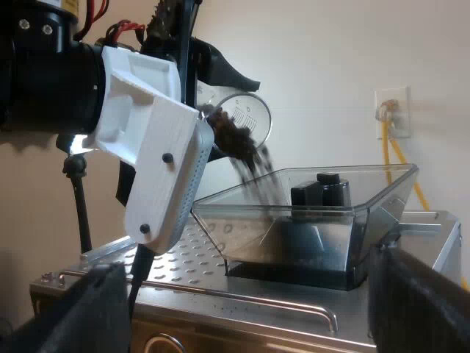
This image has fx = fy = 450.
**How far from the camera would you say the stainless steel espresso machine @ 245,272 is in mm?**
about 333mm

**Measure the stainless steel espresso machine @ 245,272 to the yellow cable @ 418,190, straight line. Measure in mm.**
about 808mm

